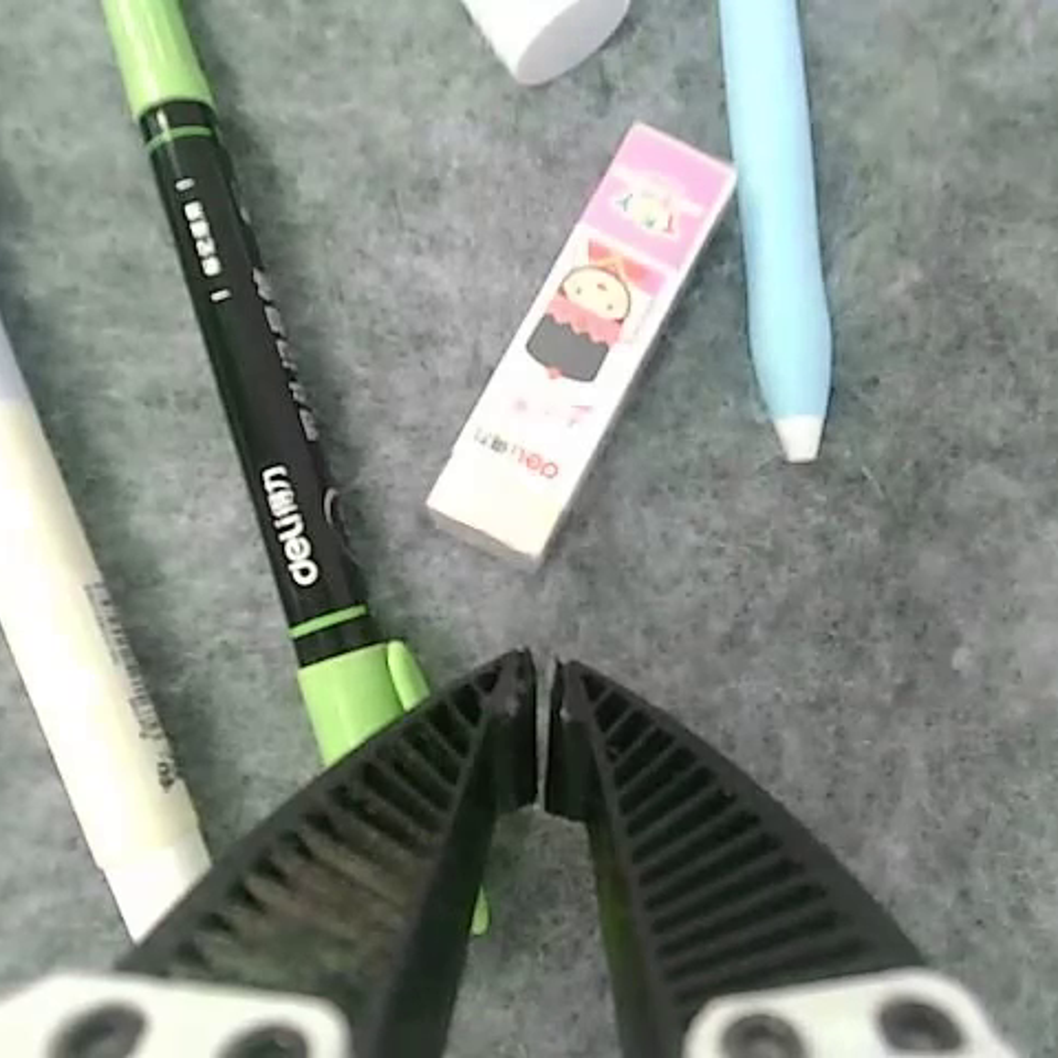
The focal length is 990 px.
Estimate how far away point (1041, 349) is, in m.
0.15
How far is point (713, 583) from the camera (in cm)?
14.1
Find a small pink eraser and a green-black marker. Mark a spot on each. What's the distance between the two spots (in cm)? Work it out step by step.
Small pink eraser: at (536, 430), depth ≈ 12.5 cm
Green-black marker: at (360, 677), depth ≈ 12.4 cm
Difference in the image plane ≈ 3.8 cm
Depth difference = 12.5 - 12.4 = 0.1 cm
Straight-line distance = sqrt(difference in the image plane^2 + depth difference^2) = sqrt(3.8^2 + 0.1^2) = 3.8 cm
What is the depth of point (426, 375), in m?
0.14
